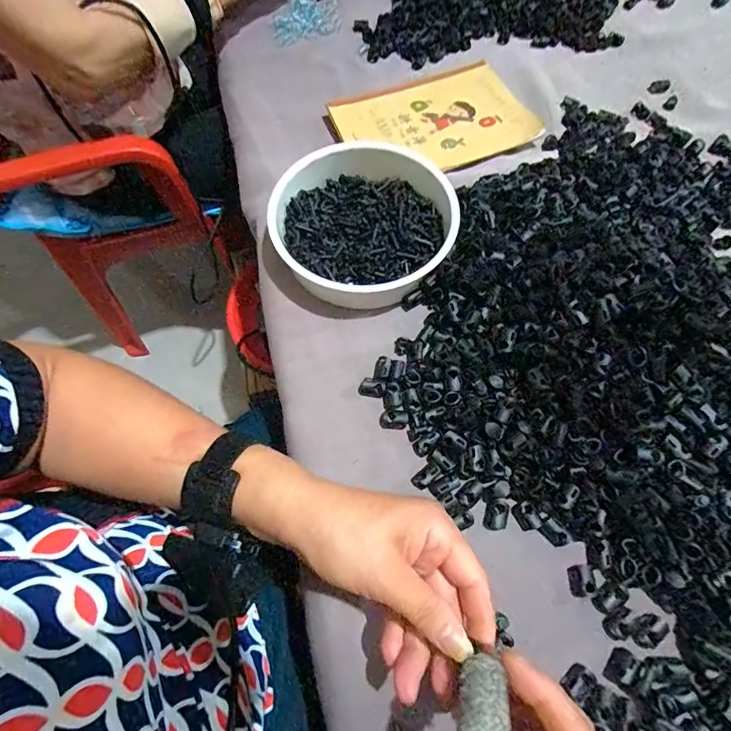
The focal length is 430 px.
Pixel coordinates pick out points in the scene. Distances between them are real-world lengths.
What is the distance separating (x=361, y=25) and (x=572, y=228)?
16.95 inches

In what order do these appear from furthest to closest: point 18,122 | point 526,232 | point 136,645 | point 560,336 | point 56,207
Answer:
point 56,207 → point 18,122 → point 526,232 → point 560,336 → point 136,645

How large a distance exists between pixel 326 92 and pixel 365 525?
502 mm

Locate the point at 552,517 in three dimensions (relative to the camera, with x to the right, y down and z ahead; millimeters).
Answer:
(133, 108, 302)

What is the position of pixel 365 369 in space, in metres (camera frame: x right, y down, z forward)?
(0.000, 0.004, 0.360)

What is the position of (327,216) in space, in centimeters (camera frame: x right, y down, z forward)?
(-3.5, -13.9, 39.8)

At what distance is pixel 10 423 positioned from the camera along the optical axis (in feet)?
0.767

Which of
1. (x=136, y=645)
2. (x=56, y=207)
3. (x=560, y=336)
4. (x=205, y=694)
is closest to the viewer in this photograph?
(x=136, y=645)

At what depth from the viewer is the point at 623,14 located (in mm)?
561

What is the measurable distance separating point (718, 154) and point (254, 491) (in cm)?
55.6

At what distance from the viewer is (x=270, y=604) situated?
371 mm

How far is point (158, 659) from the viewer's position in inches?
9.54

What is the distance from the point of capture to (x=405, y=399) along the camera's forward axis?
0.341 metres

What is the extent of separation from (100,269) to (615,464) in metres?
0.812

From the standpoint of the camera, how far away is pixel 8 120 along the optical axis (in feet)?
1.849

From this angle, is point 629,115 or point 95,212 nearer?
point 629,115

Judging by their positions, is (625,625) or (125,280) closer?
(625,625)

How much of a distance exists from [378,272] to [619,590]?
29.9 centimetres

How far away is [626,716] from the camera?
0.861ft

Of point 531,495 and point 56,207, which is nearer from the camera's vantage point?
point 531,495

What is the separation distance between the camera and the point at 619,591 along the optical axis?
0.950ft

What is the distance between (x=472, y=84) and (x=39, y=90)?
519mm

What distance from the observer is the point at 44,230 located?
645 mm
